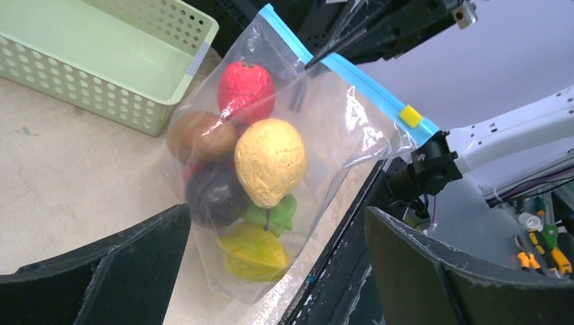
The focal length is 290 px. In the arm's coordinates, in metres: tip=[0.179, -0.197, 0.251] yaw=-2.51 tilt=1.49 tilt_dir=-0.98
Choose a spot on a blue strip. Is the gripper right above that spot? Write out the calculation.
Blue strip: pixel (391, 106)
Where the gripper would land: (183, 301)
Offset right in the image ~ 0.077 m
Offset up in the image ~ 0.091 m
Image right, in the arm's axes = (cos(yaw), sin(yaw)) = (cos(-2.51), sin(-2.51)) = (-0.807, -0.590)
Image up, in the arm's axes = (-sin(yaw), cos(yaw)) = (0.590, -0.807)
Move = offset right * image right + offset up * image up = 0.077 * (-0.807, -0.590) + 0.091 * (0.590, -0.807) = (-0.008, -0.119) m
Target = tip + move = (0.179, -0.197) + (-0.008, -0.119) = (0.171, -0.316) m
Length of the move = sqrt((-0.008)**2 + (-0.119)**2) = 0.119 m
Lined up (within 0.02 m)? 0.119 >= 0.02, so no
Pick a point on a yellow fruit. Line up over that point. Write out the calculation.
Yellow fruit: pixel (269, 148)
Where the gripper would land: (183, 301)
Offset right in the image ~ 0.022 m
Offset up in the image ~ 0.099 m
Image right, in the arm's axes = (cos(yaw), sin(yaw)) = (cos(-2.51), sin(-2.51)) = (-0.807, -0.590)
Image up, in the arm's axes = (-sin(yaw), cos(yaw)) = (0.590, -0.807)
Move = offset right * image right + offset up * image up = 0.022 * (-0.807, -0.590) + 0.099 * (0.590, -0.807) = (0.041, -0.093) m
Target = tip + move = (0.179, -0.197) + (0.041, -0.093) = (0.220, -0.290) m
Length of the move = sqrt(0.041**2 + (-0.093)**2) = 0.102 m
Already lined up (within 0.02 m)? 0.102 >= 0.02, so no
